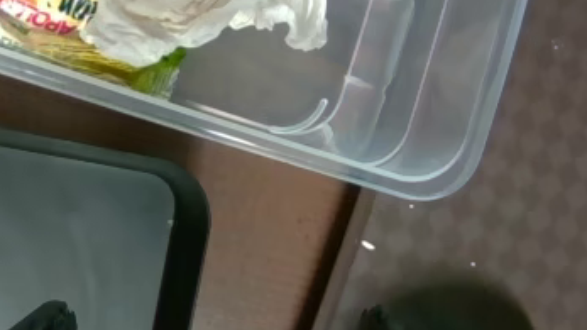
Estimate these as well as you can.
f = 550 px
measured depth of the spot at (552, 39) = 0.306 m
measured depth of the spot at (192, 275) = 0.255 m
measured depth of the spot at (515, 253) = 0.306 m
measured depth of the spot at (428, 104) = 0.203 m
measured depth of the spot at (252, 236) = 0.265 m
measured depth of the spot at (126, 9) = 0.185 m
